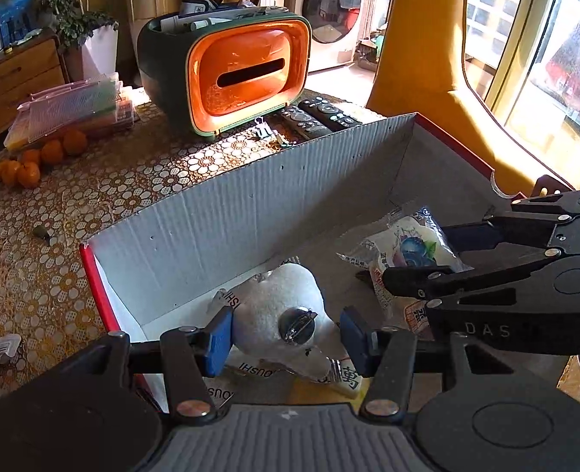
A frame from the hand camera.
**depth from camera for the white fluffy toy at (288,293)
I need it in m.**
I'd estimate 0.141 m.

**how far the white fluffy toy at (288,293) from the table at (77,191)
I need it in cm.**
I get 31.6 cm.

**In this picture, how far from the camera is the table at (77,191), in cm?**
31.7 cm, roughly.

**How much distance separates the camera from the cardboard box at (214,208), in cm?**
Roughly 19.4 cm from the viewpoint.

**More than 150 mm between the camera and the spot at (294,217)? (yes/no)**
yes

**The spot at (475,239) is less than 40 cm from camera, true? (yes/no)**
yes

